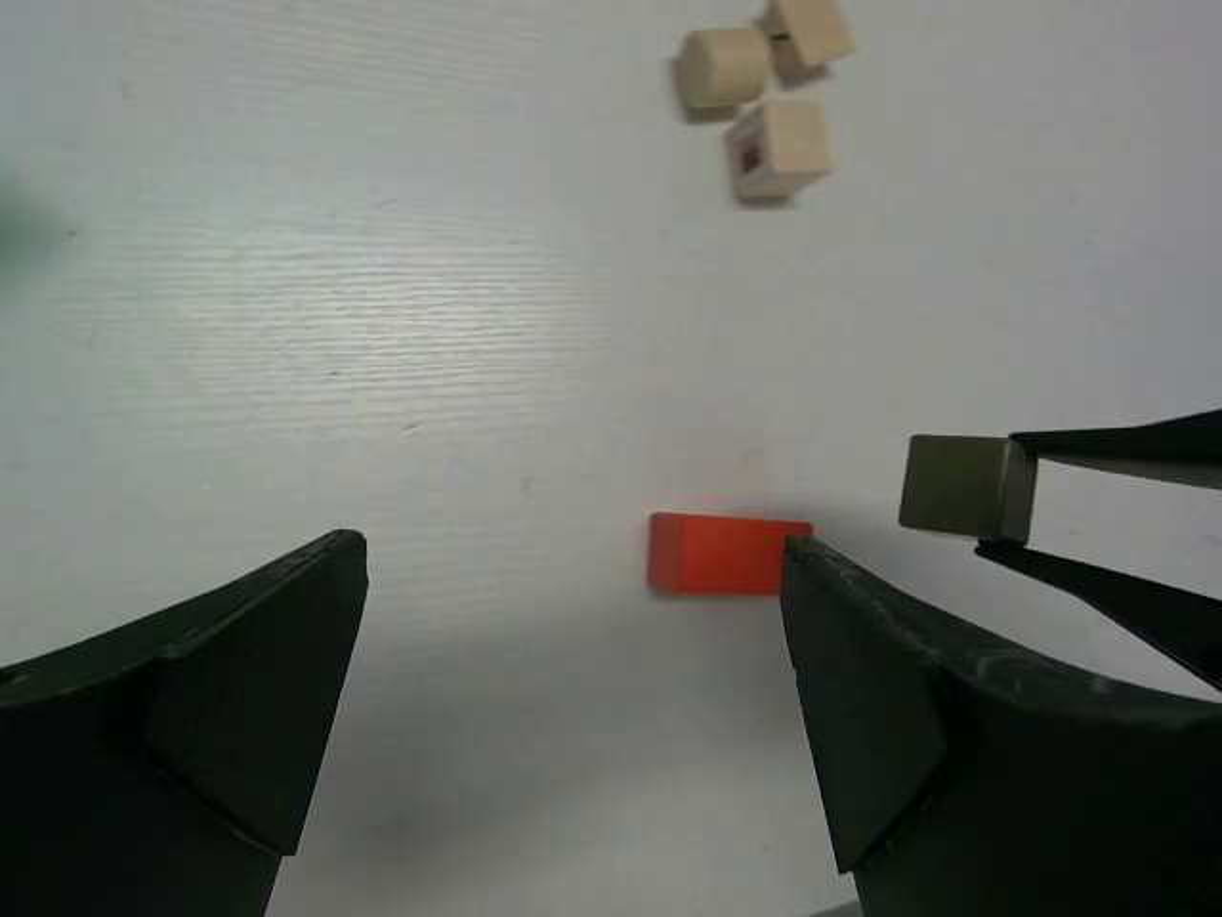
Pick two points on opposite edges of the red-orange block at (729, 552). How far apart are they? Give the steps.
Real span ≈ 2.9 cm
Opposite edges: (726, 595), (732, 519)
Span in the image = √((732 - 726)² + (595 - 519)²) = 76 px
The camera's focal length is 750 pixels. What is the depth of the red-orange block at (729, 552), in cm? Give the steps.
Depth = focal length × real span / span in the image = 750 × 2.9 / 76 = 28.6 cm
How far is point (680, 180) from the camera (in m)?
0.318
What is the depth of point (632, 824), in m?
0.305
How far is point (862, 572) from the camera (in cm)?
11.8
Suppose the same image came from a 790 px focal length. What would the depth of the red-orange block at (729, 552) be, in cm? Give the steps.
Depth = focal length × real span / span in the image = 790 × 2.9 / 76 = 30.1 cm
